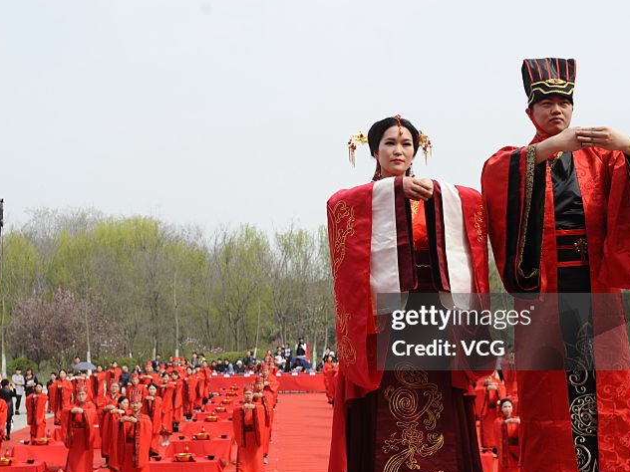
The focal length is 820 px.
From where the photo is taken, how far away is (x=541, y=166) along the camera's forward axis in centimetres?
379

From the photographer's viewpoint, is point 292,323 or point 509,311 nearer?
point 509,311

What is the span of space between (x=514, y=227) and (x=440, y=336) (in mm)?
603

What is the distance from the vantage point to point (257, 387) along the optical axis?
1530cm

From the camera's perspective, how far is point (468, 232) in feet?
12.1

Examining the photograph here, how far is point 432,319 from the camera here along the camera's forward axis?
12.2ft

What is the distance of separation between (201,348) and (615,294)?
148ft

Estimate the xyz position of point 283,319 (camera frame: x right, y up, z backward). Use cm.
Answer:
(-187, -490, -4842)

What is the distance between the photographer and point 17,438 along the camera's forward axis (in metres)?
19.1

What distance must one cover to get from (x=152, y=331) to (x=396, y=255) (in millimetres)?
43845

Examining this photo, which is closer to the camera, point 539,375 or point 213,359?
point 539,375

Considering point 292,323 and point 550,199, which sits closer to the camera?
point 550,199

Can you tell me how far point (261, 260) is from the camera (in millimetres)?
50663

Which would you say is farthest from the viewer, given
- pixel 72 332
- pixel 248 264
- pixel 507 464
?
pixel 248 264

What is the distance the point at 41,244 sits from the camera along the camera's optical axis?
54.7 meters

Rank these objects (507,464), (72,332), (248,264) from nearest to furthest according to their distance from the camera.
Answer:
(507,464) < (72,332) < (248,264)

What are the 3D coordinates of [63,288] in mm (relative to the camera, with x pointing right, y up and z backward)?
(-14433, -3006, -46517)

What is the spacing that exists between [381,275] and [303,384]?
29107 mm

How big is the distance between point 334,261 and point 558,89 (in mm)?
1342

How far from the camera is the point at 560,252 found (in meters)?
3.86

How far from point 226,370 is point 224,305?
14.3 metres

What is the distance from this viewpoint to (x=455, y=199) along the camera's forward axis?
371cm

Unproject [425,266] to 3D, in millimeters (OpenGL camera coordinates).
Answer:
(495, -137, -3732)
